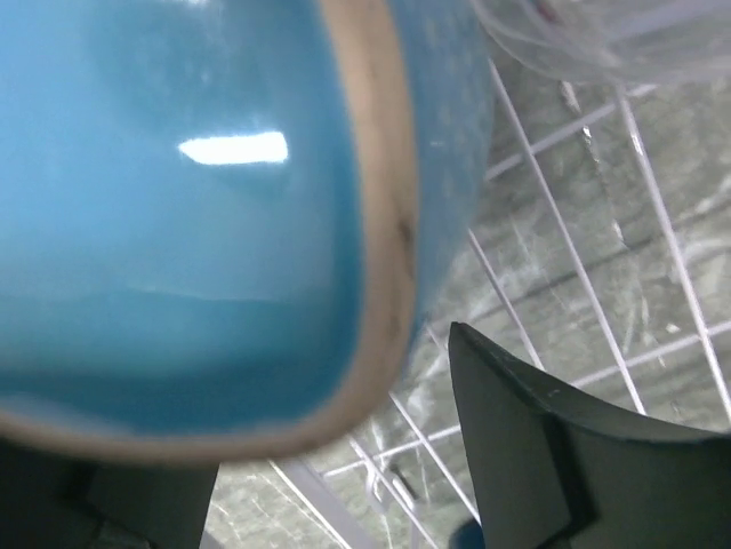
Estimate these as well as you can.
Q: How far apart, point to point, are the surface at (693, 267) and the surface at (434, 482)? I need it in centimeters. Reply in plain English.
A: The surface at (693, 267) and the surface at (434, 482) sit about 17.2 centimeters from each other.
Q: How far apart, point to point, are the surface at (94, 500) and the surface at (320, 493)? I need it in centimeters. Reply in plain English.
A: The surface at (94, 500) and the surface at (320, 493) sit about 22.6 centimeters from each other.
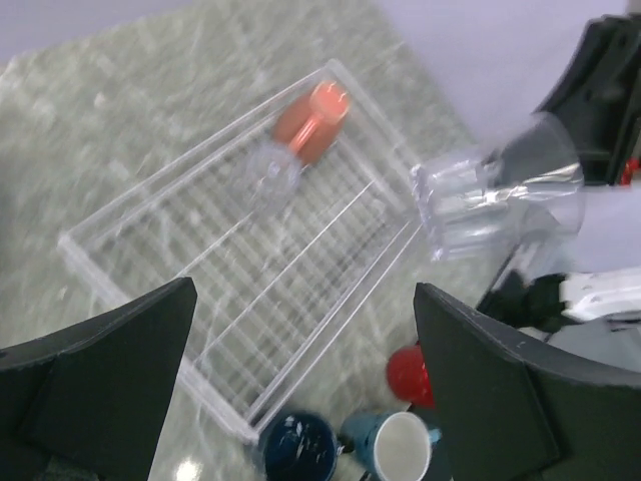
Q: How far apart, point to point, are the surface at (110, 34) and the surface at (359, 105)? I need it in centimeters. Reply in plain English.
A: The surface at (110, 34) and the surface at (359, 105) sit about 40.8 centimeters from each other.
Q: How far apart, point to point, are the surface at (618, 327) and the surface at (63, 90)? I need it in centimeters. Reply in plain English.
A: The surface at (618, 327) and the surface at (63, 90) sit about 113.0 centimeters from each other.
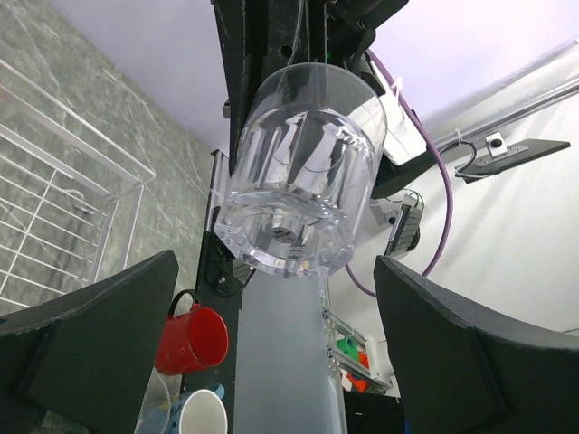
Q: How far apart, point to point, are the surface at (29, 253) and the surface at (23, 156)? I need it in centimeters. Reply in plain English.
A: The surface at (29, 253) and the surface at (23, 156) sit about 14.0 centimeters from each other.
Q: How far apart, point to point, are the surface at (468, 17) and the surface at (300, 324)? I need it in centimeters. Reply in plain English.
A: The surface at (468, 17) and the surface at (300, 324) sit about 81.5 centimeters from each other.
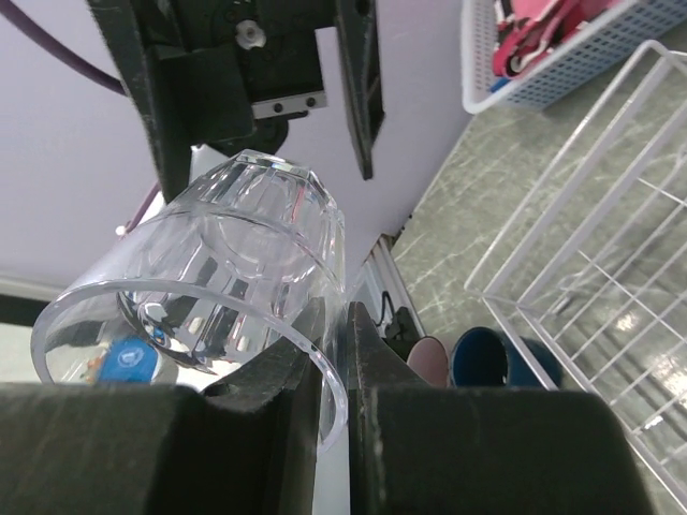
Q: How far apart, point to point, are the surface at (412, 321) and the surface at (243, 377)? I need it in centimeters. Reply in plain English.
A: The surface at (412, 321) and the surface at (243, 377) sit about 65.9 centimeters from each other.
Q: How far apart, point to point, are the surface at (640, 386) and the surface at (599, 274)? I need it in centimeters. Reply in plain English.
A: The surface at (640, 386) and the surface at (599, 274) sit about 11.9 centimeters from each other.
